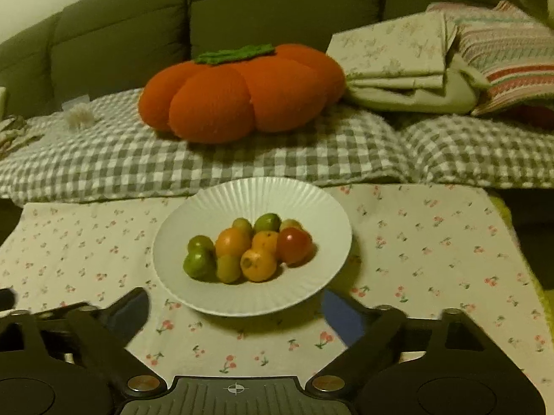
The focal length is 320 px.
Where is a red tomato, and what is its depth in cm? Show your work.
Position in the image: (294, 244)
Opposite edges: (277, 246), (313, 246)
Size in pixels = 313 - 277 = 36 px
Actual size ≈ 3.5 cm
Distance = focal length × actual size / size in pixels = 320 × 3.5 / 36 = 31.1 cm
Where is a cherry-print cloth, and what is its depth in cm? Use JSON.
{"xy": [430, 248], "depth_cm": 30.7}
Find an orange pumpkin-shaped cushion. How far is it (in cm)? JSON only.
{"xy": [221, 96], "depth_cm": 41.2}
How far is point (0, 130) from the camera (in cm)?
83.5
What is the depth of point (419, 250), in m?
0.310
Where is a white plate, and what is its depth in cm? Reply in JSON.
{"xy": [211, 210], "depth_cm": 38.8}
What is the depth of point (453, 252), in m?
0.293
